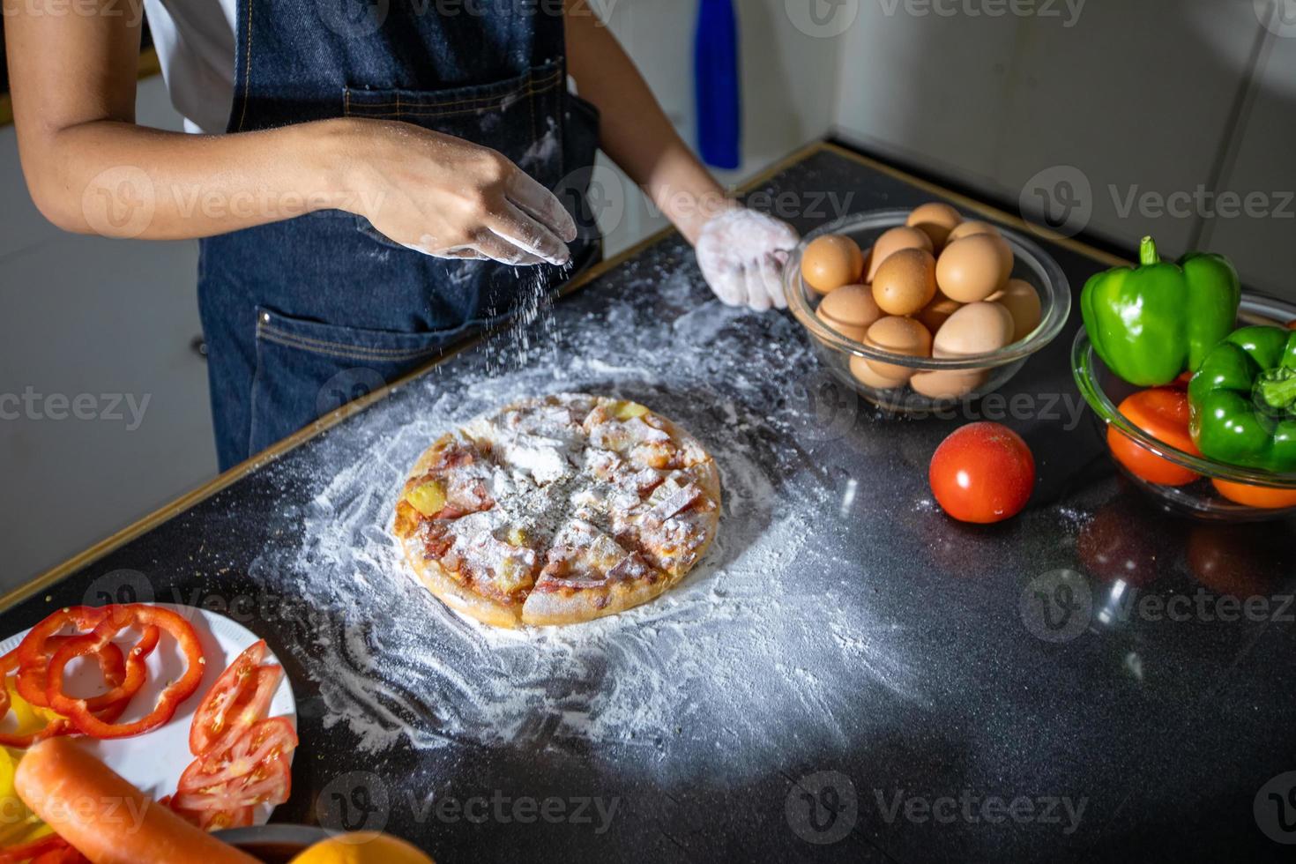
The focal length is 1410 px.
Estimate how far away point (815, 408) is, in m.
0.963
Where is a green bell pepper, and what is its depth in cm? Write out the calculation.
Location: (1160, 314)
Edge pixels: (1091, 339), (1240, 284)
Size in pixels = √((1240 − 1091)² + (339 − 284)²) = 159 px
Real size ≈ 9.8 cm
Depth = focal length × real size / size in pixels = 1410 × 9.8 / 159 = 86.9 cm
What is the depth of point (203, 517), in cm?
87.9
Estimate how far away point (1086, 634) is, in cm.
80.8
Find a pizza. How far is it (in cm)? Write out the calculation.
Location: (559, 510)
Edge pixels: (396, 534), (719, 487)
Size in pixels = √((719 − 396)² + (534 − 487)²) = 326 px
Real size ≈ 20.1 cm
Depth = focal length × real size / size in pixels = 1410 × 20.1 / 326 = 86.9 cm
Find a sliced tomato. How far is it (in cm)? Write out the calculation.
Location: (242, 772)
Edge pixels: (174, 808), (295, 741)
Size in pixels = √((295 − 174)² + (808 − 741)²) = 138 px
Real size ≈ 7.2 cm
Depth = focal length × real size / size in pixels = 1410 × 7.2 / 138 = 73.6 cm
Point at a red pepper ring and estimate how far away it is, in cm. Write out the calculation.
Location: (107, 637)
Edge pixels: (54, 709), (196, 634)
Size in pixels = √((196 − 54)² + (709 − 634)²) = 161 px
Real size ≈ 8.9 cm
Depth = focal length × real size / size in pixels = 1410 × 8.9 / 161 = 77.9 cm
